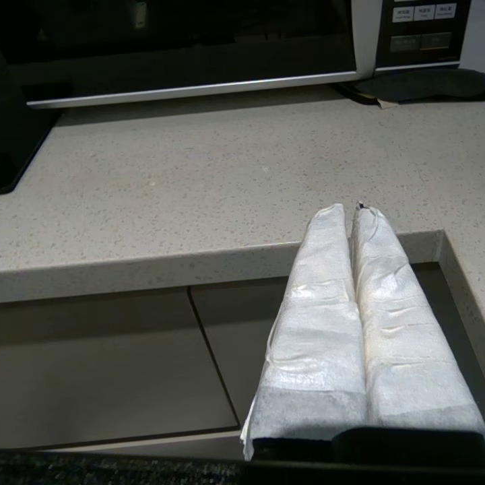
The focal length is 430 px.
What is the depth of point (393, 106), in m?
0.498
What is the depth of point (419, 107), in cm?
49.5
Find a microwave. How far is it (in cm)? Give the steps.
Pixel: (94, 51)
Edge pixels: (3, 53), (459, 53)
Span in the image = 459 - 3 = 456 px
Actual span ≈ 48.4 cm
Distance = focal length * actual span / span in the image = 430 * 48.4 / 456 = 45.6 cm
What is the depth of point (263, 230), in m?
0.364
